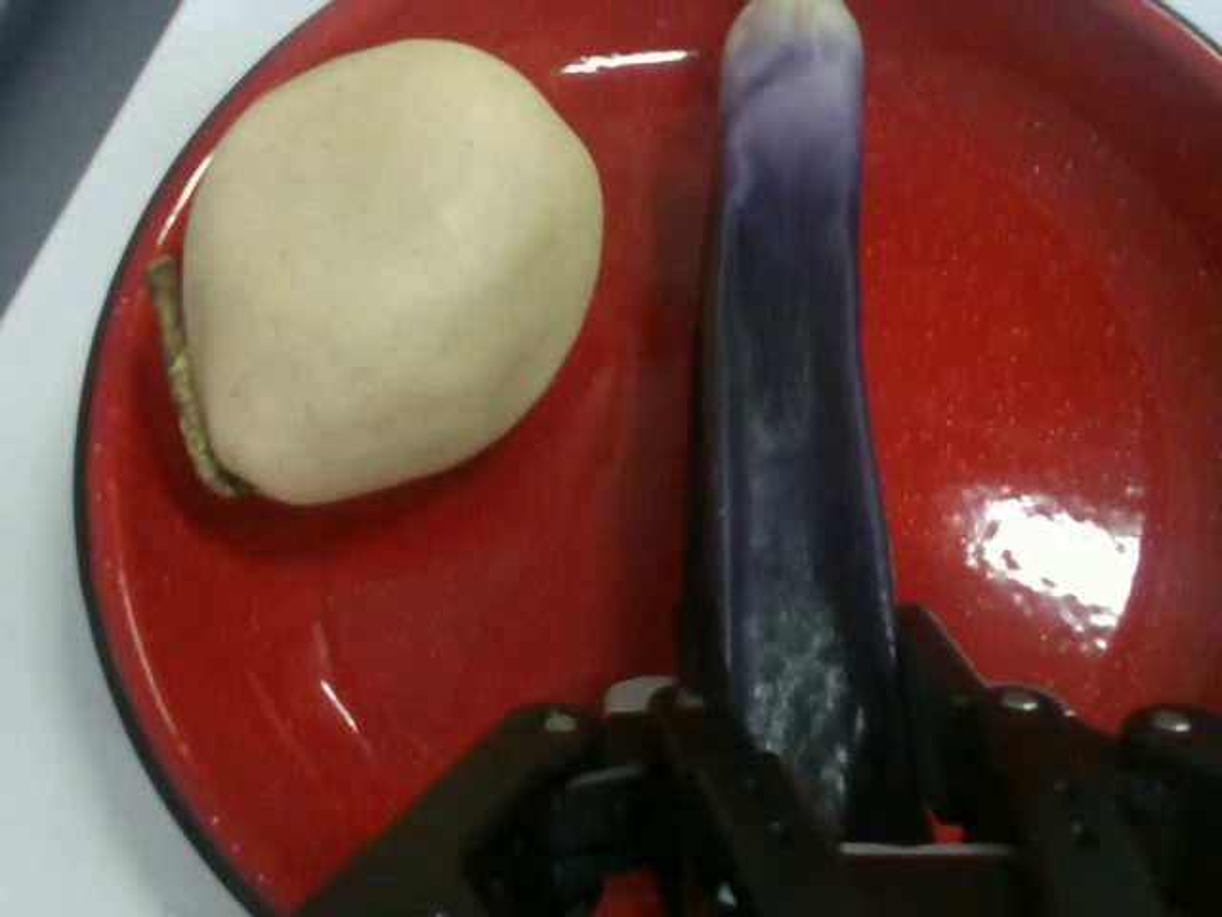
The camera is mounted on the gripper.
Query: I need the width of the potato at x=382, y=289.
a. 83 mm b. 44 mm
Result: a. 83 mm
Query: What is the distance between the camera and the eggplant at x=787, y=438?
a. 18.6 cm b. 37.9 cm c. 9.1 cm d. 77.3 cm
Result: a. 18.6 cm
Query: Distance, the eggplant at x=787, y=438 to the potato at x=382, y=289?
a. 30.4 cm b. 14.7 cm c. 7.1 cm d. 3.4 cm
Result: c. 7.1 cm
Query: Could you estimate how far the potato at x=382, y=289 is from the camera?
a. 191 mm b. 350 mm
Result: a. 191 mm
